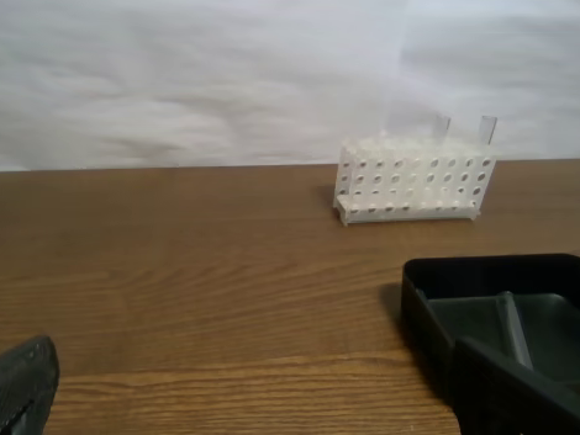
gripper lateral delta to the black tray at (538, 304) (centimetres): 25 to the right
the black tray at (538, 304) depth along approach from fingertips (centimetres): 24
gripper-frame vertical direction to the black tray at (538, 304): down
